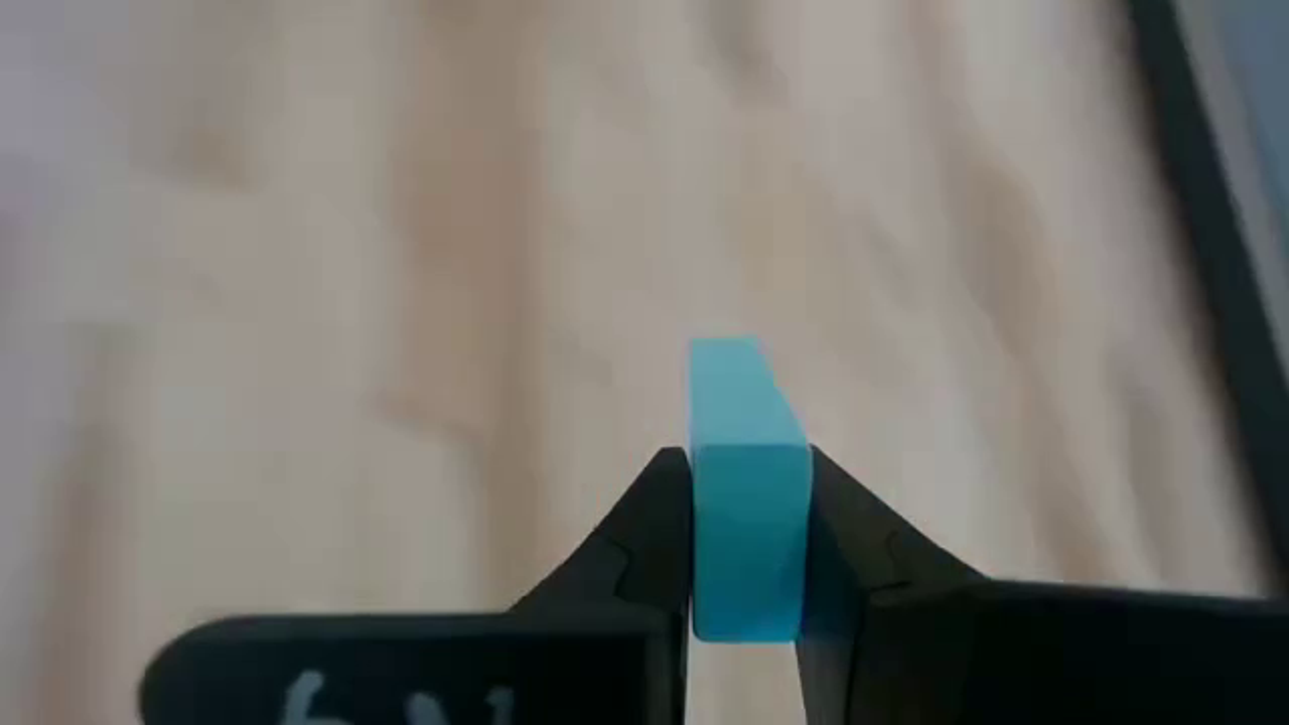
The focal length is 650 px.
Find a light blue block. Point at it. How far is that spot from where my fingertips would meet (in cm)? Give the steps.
Where the fingertips would meet: pixel (714, 479), depth ≈ 10.9 cm
Light blue block: pixel (746, 454), depth ≈ 8.4 cm
Forward = object depth - fingertip depth = 8.4 - 10.9 = -2.5 cm
Right of the fingertips ≈ 0.2 cm
Down from the fingertips ≈ -0.7 cm
Total distance = √(forward² + right² + down²) = √((-2.5)² + 0.2² + (-0.7)²) = 2.6 cm
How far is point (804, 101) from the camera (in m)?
0.380
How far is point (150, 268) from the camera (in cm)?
37.4
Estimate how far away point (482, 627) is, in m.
0.035
